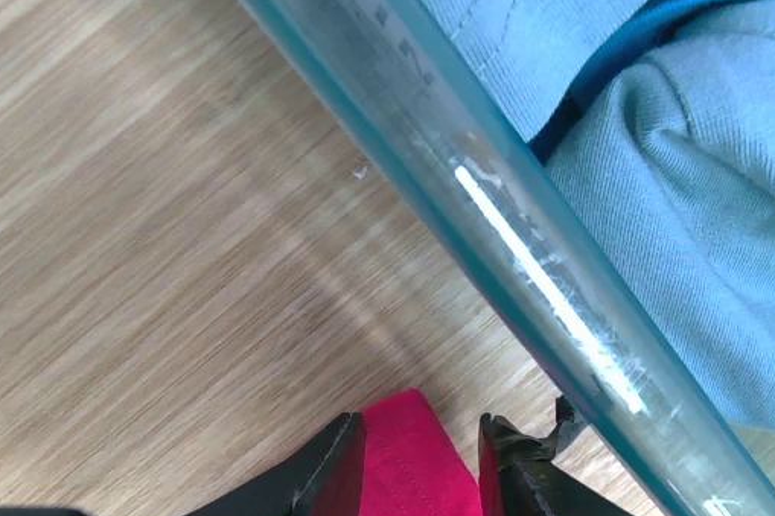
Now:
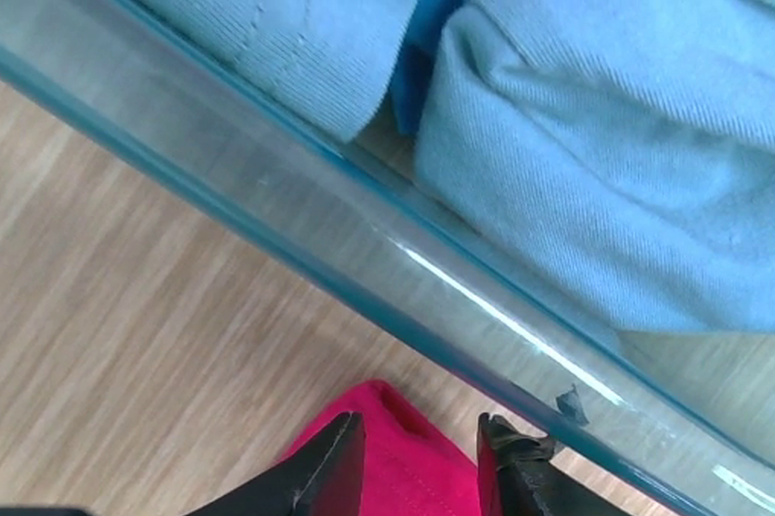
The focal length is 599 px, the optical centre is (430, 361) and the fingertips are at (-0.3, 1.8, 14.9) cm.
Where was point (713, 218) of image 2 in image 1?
out of view
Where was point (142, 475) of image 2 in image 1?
[151, 440]
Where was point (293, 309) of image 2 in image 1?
[351, 308]
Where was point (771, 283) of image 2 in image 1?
out of view
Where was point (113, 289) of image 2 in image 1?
[177, 245]
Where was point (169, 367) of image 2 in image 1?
[212, 336]
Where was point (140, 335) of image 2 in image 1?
[192, 297]
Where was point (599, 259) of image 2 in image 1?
[675, 332]
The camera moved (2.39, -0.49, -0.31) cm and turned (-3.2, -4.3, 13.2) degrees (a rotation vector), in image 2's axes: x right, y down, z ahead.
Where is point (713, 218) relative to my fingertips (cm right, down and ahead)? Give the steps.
Same point in image 1: out of view, so can't triangulate
Depth by eye ~ 12.9 cm
Right of the camera = (x - centre x) * depth / focal length = (713 - 430) * 12.9 / 599 = 6.1 cm
Down from the camera = (y - centre y) * depth / focal length = (218 - 361) * 12.9 / 599 = -3.1 cm
From the fingertips = (right, down, depth) - fingertips = (6.1, -3.1, 12.9) - (-0.3, 1.8, 14.9) = (6.4, -4.9, -2.0) cm
If I closed now, would that point be between the fingertips? no
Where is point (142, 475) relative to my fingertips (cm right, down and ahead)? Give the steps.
Same point in image 1: (151, 440)
Lens distortion: small
Corrected for the turn = (151, 440) rotated by (3.2, 4.3, -13.2) degrees = (226, 459)
Parallax in x = 226 - 142 = 84 px
Pixels from centre = 226 - 430 = -204 px
Depth = (focal length * move right - pixels from centre * move ahead) / parallax = (599 * 2.39 - (-204) * (-0.31)) / 84 = (1431.61 - 63.24) / 84 = 1368.37 / 84 = 16.3 cm
Right of the camera = (x - centre x) * depth / focal length = (142 - 430) * 16.3 / 599 = -7.8 cm
Down from the camera = (y - centre y) * depth / focal length = (475 - 361) * 16.3 / 599 = 3.1 cm
From the fingertips = (right, down, depth) - fingertips = (-7.8, 3.1, 16.3) - (-0.3, 1.8, 14.9) = (-7.5, 1.3, 1.4) cm
If I closed now, would that point be between the fingertips? no
